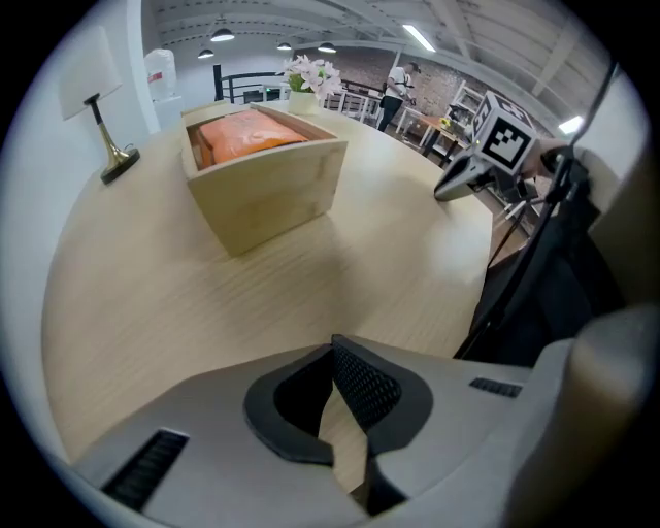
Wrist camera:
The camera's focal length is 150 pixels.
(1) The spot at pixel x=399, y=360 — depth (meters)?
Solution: 0.070m or so.
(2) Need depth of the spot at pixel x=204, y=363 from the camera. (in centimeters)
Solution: I'd estimate 8.6cm.
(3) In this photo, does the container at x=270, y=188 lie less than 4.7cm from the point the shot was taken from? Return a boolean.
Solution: False
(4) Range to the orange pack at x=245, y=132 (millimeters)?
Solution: Close to 100mm.
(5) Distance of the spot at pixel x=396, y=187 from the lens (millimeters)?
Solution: About 244mm.
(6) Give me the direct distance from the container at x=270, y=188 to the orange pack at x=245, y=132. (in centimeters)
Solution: Around 6.5cm, point to point.
